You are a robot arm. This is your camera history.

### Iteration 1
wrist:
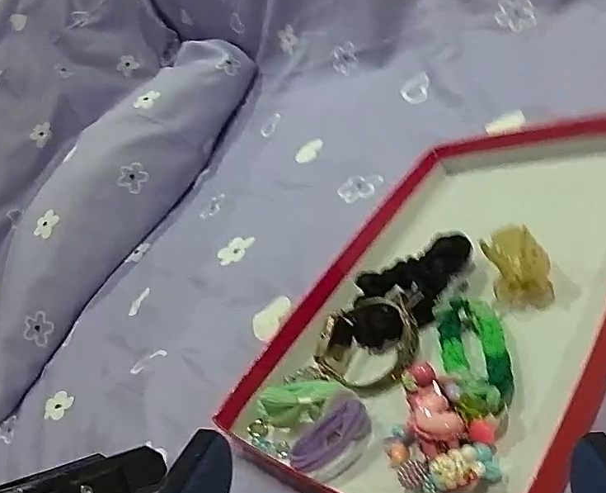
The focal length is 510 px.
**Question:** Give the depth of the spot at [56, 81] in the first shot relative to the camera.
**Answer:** roughly 81.7 centimetres


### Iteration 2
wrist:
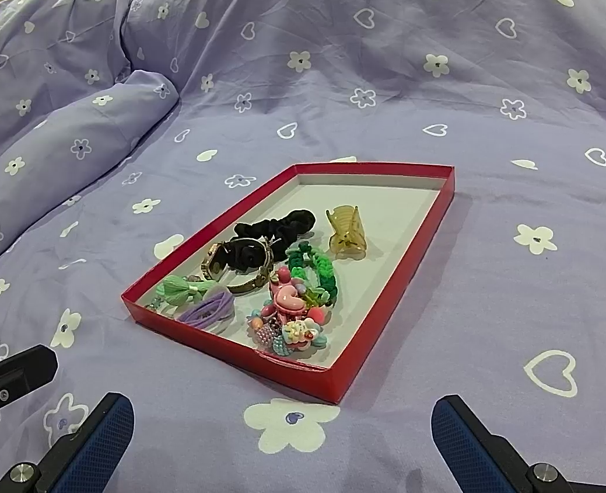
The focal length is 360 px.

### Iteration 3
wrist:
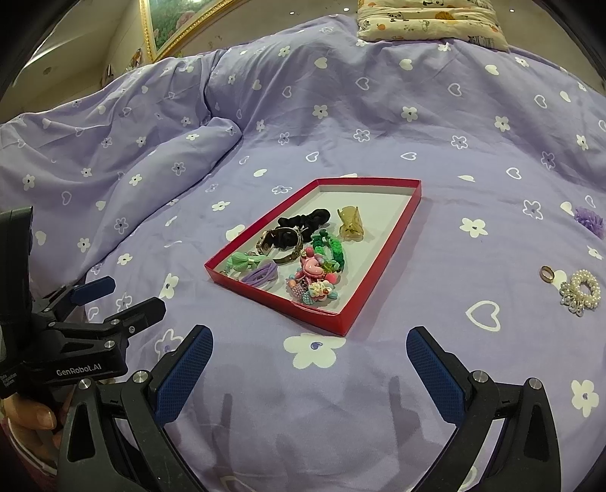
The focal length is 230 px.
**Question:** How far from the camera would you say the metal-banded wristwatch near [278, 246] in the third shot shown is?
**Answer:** roughly 32.5 centimetres

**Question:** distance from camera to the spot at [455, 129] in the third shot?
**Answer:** roughly 40.9 centimetres

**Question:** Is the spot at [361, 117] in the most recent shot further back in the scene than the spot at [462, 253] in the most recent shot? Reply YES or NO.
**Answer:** YES

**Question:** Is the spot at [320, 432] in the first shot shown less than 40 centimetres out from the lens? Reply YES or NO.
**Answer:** YES

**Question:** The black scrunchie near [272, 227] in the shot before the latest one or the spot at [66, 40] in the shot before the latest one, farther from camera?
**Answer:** the spot at [66, 40] in the shot before the latest one

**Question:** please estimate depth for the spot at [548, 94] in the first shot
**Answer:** roughly 39.3 centimetres

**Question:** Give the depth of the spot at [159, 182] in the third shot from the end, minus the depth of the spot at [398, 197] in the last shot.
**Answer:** 36.8 centimetres

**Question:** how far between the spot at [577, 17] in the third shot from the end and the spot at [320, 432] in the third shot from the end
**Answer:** roughly 45.0 centimetres

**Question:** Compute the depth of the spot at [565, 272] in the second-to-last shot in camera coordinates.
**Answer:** roughly 23.2 centimetres

